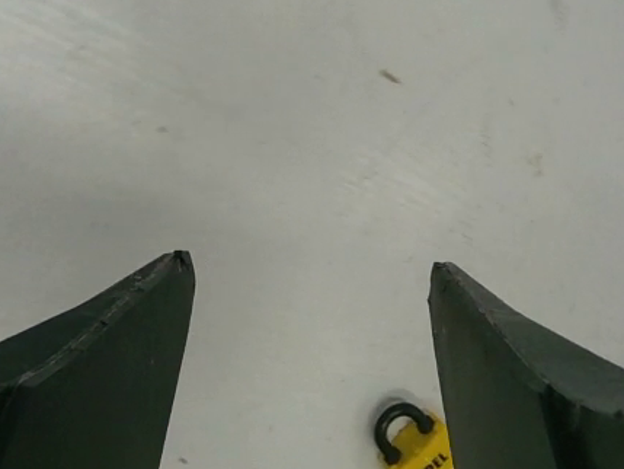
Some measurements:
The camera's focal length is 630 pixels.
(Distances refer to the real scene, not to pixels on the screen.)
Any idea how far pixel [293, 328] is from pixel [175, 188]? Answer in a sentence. Pixel [175, 188] lies at a distance from pixel [293, 328] of about 3.9 in.
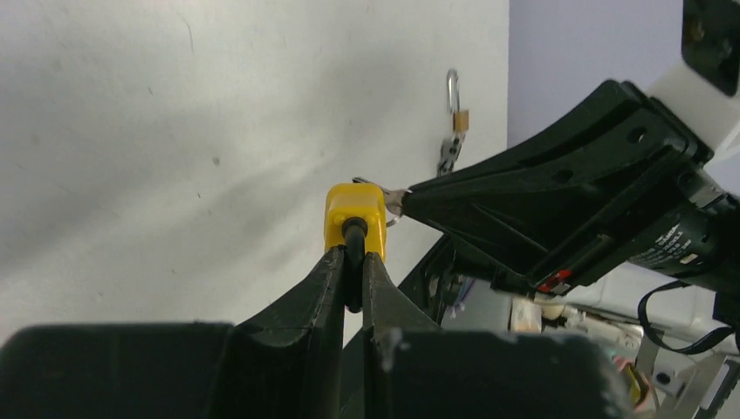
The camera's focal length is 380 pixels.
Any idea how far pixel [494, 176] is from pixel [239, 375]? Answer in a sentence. Pixel [239, 375] lies at a distance from pixel [494, 176] of about 6.9 in.
